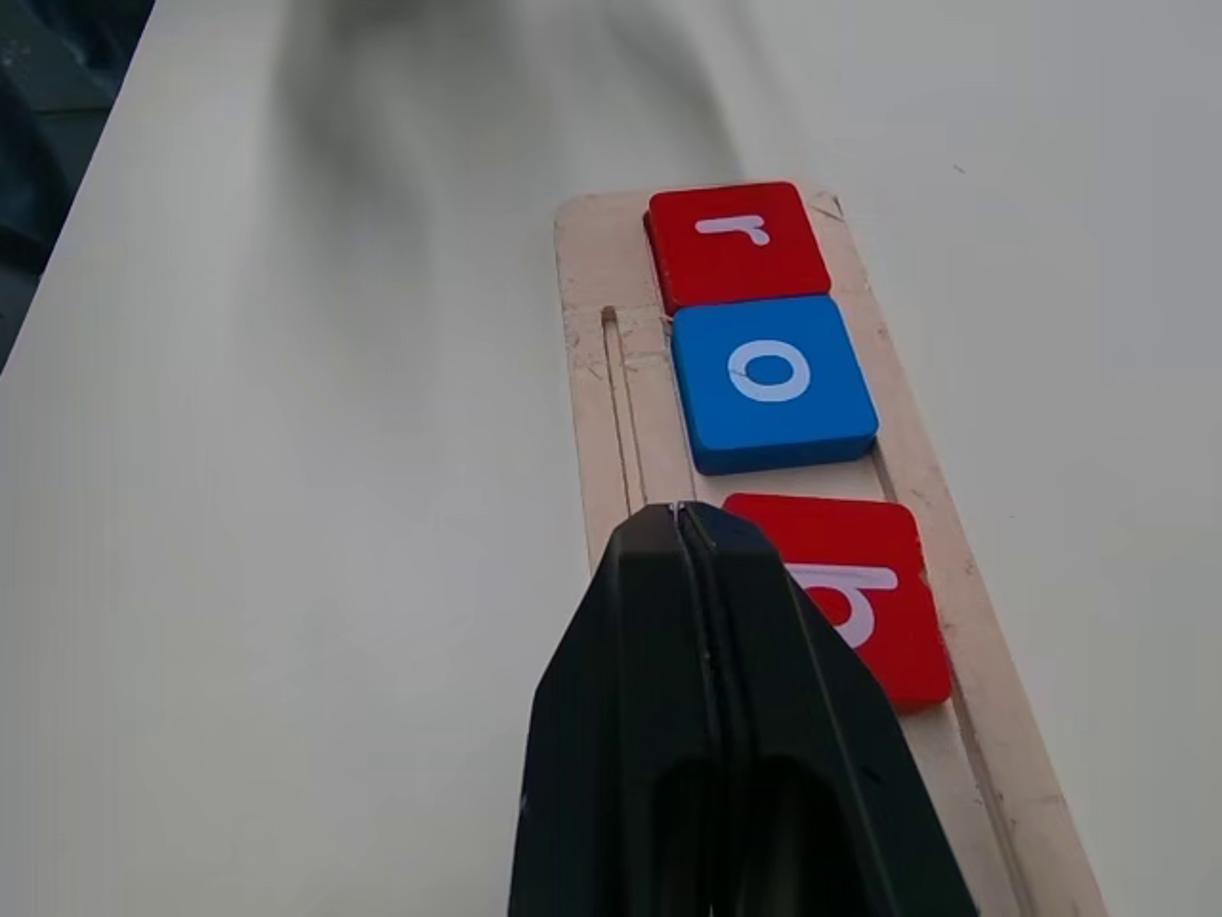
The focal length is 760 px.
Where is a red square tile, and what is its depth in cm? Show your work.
Position in the image: (736, 243)
Endpoints: (656, 255), (811, 233)
Span in the image = √((811 - 656)² + (255 - 233)²) = 157 px
Real span ≈ 3.2 cm
Depth = focal length · real span / span in the image = 760 · 3.2 / 157 = 15.5 cm
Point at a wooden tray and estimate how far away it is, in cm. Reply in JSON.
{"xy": [978, 746], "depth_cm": 10.8}
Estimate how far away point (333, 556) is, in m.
0.129
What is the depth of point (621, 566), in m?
0.074
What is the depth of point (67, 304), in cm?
16.0
